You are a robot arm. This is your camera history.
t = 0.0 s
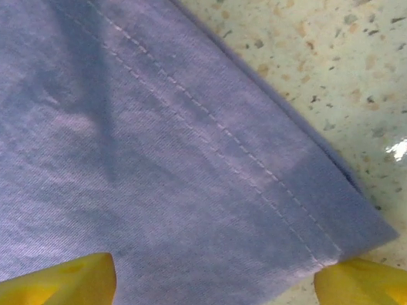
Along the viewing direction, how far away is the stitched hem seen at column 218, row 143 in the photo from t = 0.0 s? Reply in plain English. It's about 8.4 cm away.
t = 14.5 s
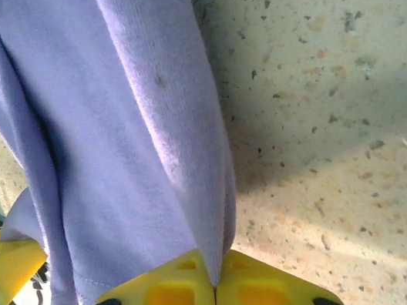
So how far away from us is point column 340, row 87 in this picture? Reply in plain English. Estimated at 7.3 cm.
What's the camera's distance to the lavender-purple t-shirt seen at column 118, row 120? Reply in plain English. Estimated at 12.1 cm.
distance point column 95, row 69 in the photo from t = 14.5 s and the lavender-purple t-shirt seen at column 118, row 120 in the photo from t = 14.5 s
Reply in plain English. Somewhere around 2.1 cm.
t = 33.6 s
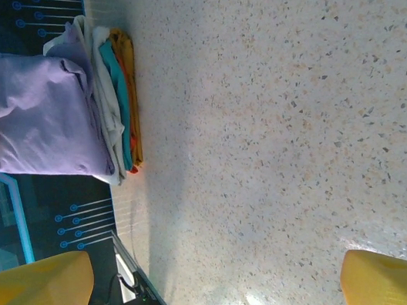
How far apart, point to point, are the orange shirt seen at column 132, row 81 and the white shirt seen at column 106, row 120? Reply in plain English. My estimate is 7.0 cm.
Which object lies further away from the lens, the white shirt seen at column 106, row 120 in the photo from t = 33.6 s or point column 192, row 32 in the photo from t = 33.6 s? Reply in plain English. That's the white shirt seen at column 106, row 120 in the photo from t = 33.6 s.
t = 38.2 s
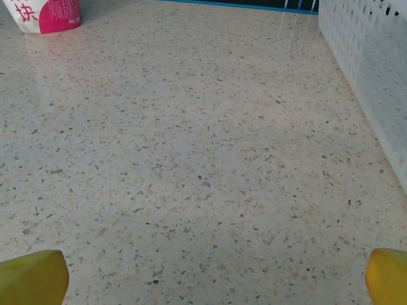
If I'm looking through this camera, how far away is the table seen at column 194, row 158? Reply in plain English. Maybe 21.6 cm.
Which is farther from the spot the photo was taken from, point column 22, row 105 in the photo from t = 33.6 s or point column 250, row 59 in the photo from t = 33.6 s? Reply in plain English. Point column 22, row 105 in the photo from t = 33.6 s is further.
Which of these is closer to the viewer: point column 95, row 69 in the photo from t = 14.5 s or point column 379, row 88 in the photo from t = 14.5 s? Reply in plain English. It looks like point column 379, row 88 in the photo from t = 14.5 s is nearer.
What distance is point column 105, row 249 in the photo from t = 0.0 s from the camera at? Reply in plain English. Somewhere near 10.3 cm.
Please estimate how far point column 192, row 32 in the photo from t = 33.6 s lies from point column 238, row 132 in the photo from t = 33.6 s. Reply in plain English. Somewhere around 11.1 cm.
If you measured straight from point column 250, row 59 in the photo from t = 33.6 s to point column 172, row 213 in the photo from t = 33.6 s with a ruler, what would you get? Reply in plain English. About 25.6 cm, straight-line.
